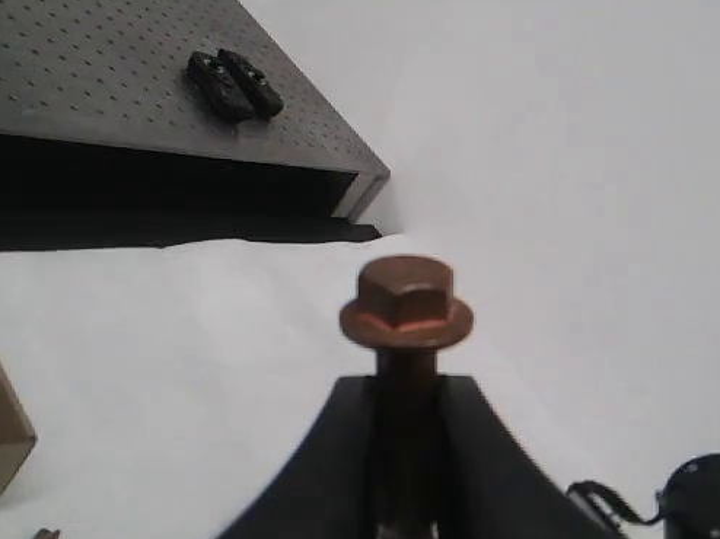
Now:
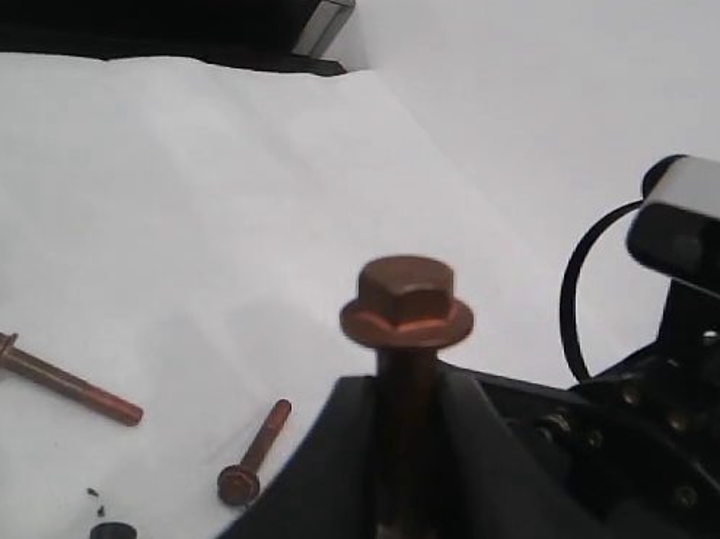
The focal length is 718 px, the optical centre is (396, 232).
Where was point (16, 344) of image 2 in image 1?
out of view
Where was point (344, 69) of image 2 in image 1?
[379, 232]
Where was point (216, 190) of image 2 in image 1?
[248, 368]
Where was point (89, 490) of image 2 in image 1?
out of view
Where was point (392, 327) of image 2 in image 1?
moved
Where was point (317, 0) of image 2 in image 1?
[354, 174]
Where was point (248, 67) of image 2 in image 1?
[287, 241]
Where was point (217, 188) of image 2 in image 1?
[249, 367]
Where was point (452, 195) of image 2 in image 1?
[475, 357]
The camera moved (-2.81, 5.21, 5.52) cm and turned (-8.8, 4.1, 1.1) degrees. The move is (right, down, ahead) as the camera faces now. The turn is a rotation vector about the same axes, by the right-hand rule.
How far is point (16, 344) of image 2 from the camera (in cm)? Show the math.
Match in image 1: out of view, so can't triangulate
Depth by eye ≈ 32.8 cm
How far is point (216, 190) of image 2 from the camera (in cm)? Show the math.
Match in image 1: (248, 368)
Lens distortion: small
Corrected for the turn = (248, 368) rotated by (8.8, -4.1, -1.1) degrees = (198, 261)
Shift in y = 261 − 190 = 71 px
Pixels from centre = 261 − 232 = 29 px
Depth = (focal length × move down − pixels from centre × move ahead) / shift = (718 × 5.21 − 29 × 5.52) / 71 = (3740.78 − 160.08) / 71 = 3580.7 / 71 = 50.4 cm
